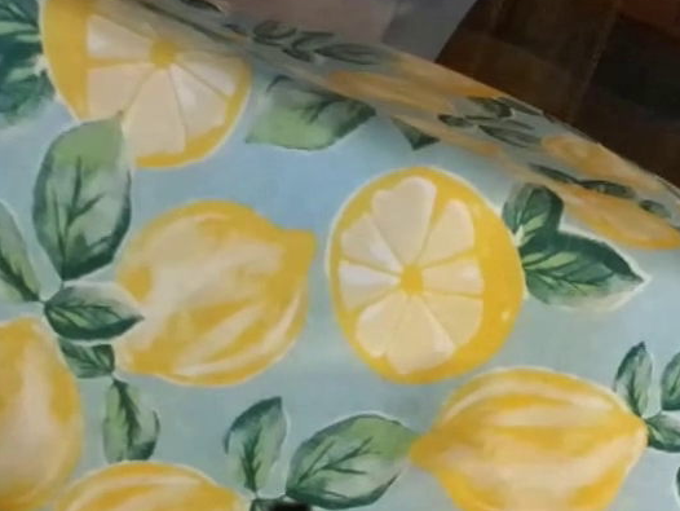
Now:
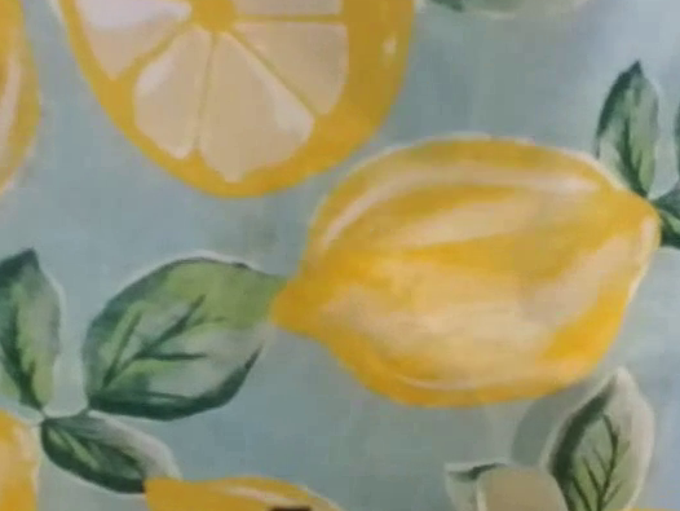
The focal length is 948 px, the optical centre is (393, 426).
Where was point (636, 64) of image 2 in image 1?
[642, 343]
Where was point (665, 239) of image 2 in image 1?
[649, 443]
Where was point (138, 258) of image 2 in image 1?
[338, 409]
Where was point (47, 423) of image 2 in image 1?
[256, 501]
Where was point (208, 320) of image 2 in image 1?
[371, 452]
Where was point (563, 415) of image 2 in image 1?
out of view
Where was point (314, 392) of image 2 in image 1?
[425, 505]
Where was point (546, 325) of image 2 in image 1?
[573, 483]
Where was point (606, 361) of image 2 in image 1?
out of view
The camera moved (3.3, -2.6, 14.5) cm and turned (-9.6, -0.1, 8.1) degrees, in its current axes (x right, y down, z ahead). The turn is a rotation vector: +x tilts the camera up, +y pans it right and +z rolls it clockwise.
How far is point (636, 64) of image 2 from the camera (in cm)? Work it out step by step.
Match in image 1: (642, 343)
Lens distortion: small
Without the rotation = (642, 343) rotated by (9.6, 0.1, -8.1) degrees = (626, 143)
Disparity in y = 143 - 64 = 79 px
Pixels from centre = 143 - 426 = -283 px
Depth = (focal length * move down - pixels from centre * move ahead) / disparity = (948 * (-2.6) - (-283) * 14.5) / 79 = (-2464.8 - (-4103.5)) / 79 = 1638.7 / 79 = 20.7 cm
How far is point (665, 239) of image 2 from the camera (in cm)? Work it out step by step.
Match in image 1: (649, 443)
Lens distortion: small
Without the rotation = (649, 443) rotated by (9.6, 0.1, -8.1) degrees = (643, 246)
Disparity in x = 643 - 665 = -22 px
Pixels from centre = 643 - 393 = 250 px
Depth = (focal length * move right - pixels from centre * move ahead) / disparity = (948 * 3.3 - 250 * 14.5) / (-22) = (3128.4 - 3625) / (-22) = -496.6 / (-22) = 22.6 cm
